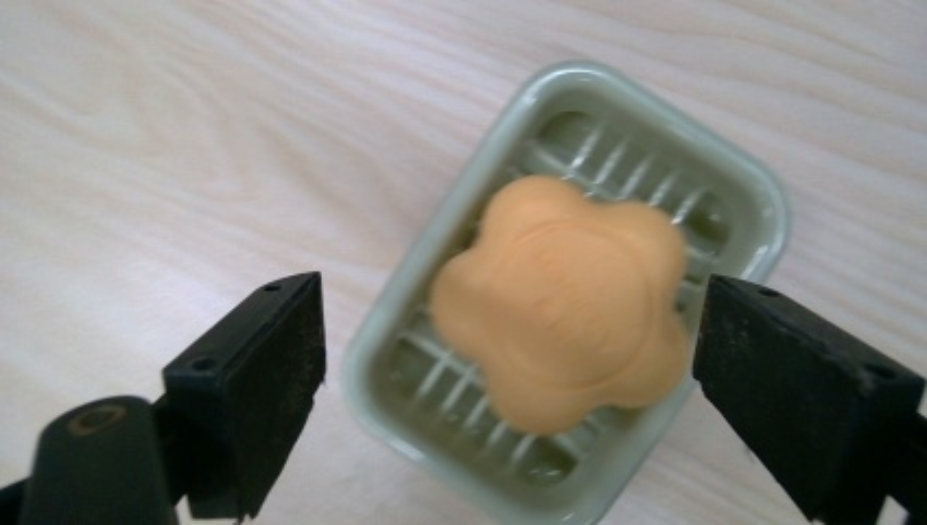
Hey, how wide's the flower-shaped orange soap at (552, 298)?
Approximately 5.9 cm.

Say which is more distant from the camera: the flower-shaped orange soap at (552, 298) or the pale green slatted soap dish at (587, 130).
The pale green slatted soap dish.

